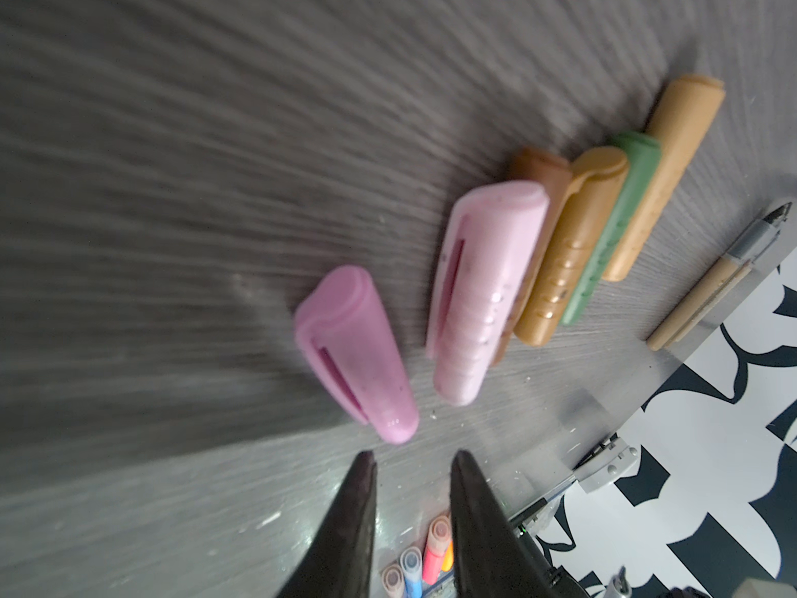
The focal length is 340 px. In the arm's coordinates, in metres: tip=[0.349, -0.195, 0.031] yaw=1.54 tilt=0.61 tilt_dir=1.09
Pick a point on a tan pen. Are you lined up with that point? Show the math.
Tan pen: at (602, 164)
Going straight down, the gripper lands at: (374, 415)
Gap right in the picture ≈ 0.057 m
Gap up in the picture ≈ 0.067 m
Picture right, in the arm's axes = (cos(yaw), sin(yaw)) = (cos(1.54), sin(1.54)) = (0.031, 1.000)
Picture up, in the arm's axes = (-sin(yaw), cos(yaw)) = (-1.000, 0.031)
Move = gap right × picture right + gap up × picture up = 0.057 × (0.031, 1.000) + 0.067 × (-1.000, 0.031) = (-0.065, 0.059) m
Target = tip + move = (0.349, -0.195) + (-0.065, 0.059) = (0.284, -0.136) m
Distance to move = √((-0.065)² + 0.059²) = 0.088 m
Lined up (within 0.02 m)? 0.088 ≥ 0.02, so no
